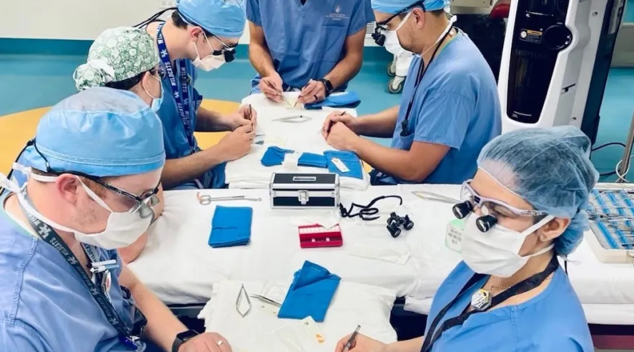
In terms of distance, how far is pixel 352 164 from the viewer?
2.13 m

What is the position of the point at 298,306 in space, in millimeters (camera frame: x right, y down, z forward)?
(-50, 350, 1475)

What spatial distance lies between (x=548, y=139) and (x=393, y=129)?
4.58 feet

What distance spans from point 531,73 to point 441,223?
2028 millimetres

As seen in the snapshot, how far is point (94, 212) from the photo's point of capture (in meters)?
1.17

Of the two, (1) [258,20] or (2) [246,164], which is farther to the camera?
(1) [258,20]

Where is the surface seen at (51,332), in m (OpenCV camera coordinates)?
(-0.52, 0.30, 1.07)

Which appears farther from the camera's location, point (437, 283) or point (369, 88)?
point (369, 88)

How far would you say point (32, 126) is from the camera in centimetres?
412

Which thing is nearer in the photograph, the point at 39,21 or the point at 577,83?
the point at 577,83

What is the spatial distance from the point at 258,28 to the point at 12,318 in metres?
2.28

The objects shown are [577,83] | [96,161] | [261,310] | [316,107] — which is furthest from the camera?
[577,83]

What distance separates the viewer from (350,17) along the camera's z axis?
2.87 m

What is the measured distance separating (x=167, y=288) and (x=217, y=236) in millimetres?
234

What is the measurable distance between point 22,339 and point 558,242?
3.63 ft

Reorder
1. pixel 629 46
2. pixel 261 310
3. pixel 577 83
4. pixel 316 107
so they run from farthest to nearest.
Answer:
pixel 629 46 > pixel 577 83 > pixel 316 107 > pixel 261 310

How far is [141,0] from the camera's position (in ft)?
17.4

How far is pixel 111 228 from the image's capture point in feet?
3.96

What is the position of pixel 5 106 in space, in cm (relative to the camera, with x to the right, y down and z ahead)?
(-257, -57, 454)

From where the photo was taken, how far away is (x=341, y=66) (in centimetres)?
294

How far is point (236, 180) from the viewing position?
2067 millimetres

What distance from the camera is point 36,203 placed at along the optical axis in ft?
3.73

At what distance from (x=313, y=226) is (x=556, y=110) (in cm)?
231
